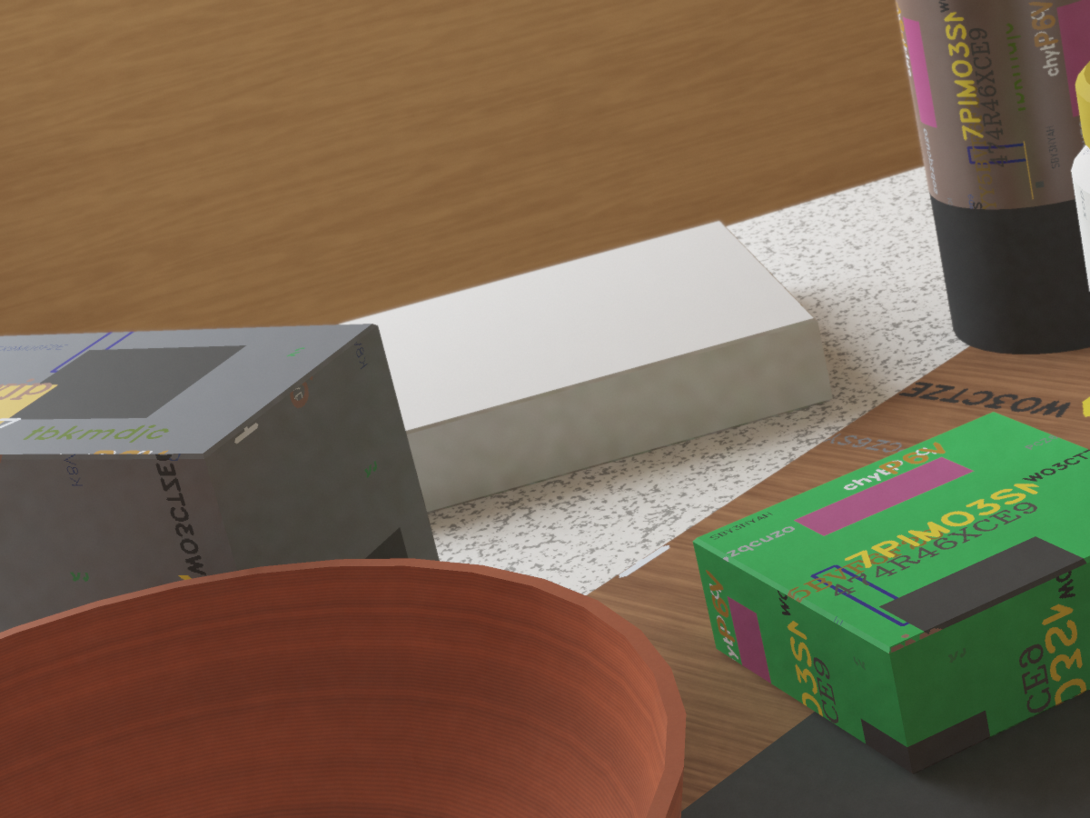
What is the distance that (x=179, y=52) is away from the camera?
2.710 meters

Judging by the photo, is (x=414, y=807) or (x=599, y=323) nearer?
(x=414, y=807)

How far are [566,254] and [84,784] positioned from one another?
2.408 metres

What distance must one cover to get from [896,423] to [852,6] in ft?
7.504

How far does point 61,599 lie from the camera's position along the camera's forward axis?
53.0 cm

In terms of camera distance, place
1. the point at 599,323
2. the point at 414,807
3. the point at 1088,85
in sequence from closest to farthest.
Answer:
the point at 414,807
the point at 1088,85
the point at 599,323

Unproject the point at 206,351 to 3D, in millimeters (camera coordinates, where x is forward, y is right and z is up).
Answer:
(554, -74, 13)

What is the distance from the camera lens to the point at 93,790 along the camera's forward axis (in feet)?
1.578

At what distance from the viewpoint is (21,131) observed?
2.702m

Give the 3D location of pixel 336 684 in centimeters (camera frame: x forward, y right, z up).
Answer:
(47.9, -4.0, -5.2)

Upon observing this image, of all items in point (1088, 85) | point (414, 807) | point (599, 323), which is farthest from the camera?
point (599, 323)

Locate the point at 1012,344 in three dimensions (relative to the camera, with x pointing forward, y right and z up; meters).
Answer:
(0.651, 0.121, 0.017)

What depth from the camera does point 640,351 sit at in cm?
64.9

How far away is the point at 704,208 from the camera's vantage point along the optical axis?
2891mm

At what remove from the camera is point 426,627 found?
470mm

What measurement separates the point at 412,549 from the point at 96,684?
9.5cm

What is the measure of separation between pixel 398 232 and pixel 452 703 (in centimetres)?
237.6

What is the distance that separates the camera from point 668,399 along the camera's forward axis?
0.643 meters

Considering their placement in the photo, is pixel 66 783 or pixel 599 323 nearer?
pixel 66 783

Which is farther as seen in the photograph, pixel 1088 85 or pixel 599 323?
pixel 599 323

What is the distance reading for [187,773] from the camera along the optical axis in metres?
0.482

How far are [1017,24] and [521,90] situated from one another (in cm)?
220.8

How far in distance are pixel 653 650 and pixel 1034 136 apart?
25.6 centimetres
